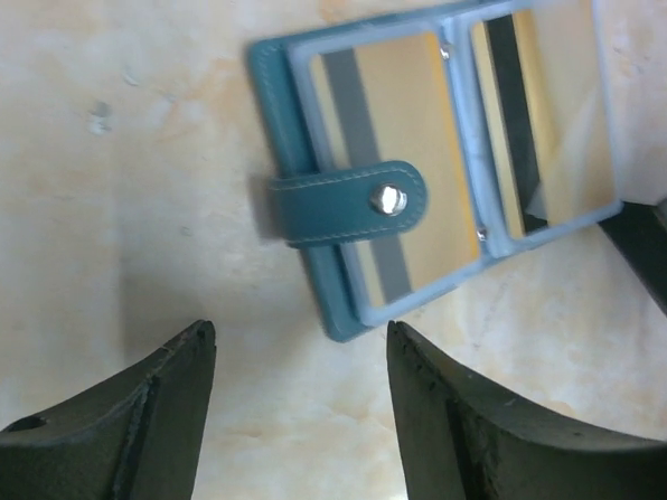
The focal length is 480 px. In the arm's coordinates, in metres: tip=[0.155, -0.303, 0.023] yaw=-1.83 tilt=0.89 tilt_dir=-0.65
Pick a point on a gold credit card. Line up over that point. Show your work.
Gold credit card: at (378, 81)
Where the gripper would land: (275, 322)
Gap right in the image ~ 0.032 m
Gap up in the image ~ 0.082 m
Image right, in the arm's axes = (cos(yaw), sin(yaw)) = (cos(-1.83), sin(-1.83)) = (-0.256, -0.967)
Image up, in the arm's axes = (-sin(yaw), cos(yaw)) = (0.967, -0.256)
Move = gap right * image right + gap up * image up = 0.032 * (-0.256, -0.967) + 0.082 * (0.967, -0.256) = (0.071, -0.052) m
Target = tip + move = (0.155, -0.303) + (0.071, -0.052) = (0.226, -0.355) m
Length of the move = sqrt(0.071**2 + (-0.052)**2) = 0.088 m
Lined up to begin with (within 0.02 m)? 0.088 >= 0.02, so no
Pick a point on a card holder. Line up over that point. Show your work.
Card holder: at (435, 106)
Where the gripper would land: (275, 322)
Gap right in the image ~ 0.057 m
Gap up in the image ~ 0.076 m
Image right, in the arm's axes = (cos(yaw), sin(yaw)) = (cos(-1.83), sin(-1.83)) = (-0.256, -0.967)
Image up, in the arm's axes = (-sin(yaw), cos(yaw)) = (0.967, -0.256)
Move = gap right * image right + gap up * image up = 0.057 * (-0.256, -0.967) + 0.076 * (0.967, -0.256) = (0.059, -0.075) m
Target = tip + move = (0.155, -0.303) + (0.059, -0.075) = (0.214, -0.378) m
Length of the move = sqrt(0.059**2 + (-0.075)**2) = 0.095 m
Lined up to begin with (within 0.02 m)? 0.095 >= 0.02, so no
